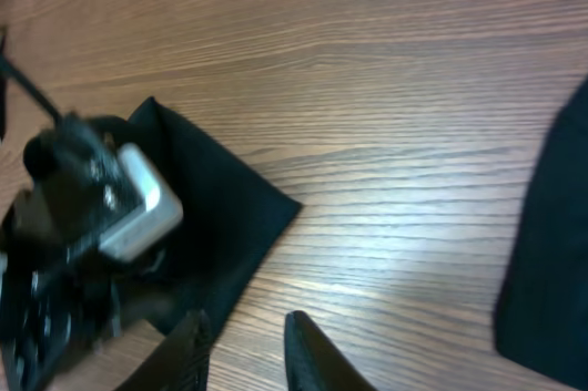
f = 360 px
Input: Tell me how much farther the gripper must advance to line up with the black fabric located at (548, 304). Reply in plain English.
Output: Around 116 mm to go.
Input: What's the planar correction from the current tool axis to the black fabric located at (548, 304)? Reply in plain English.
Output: Move 201 mm right and 91 mm down.
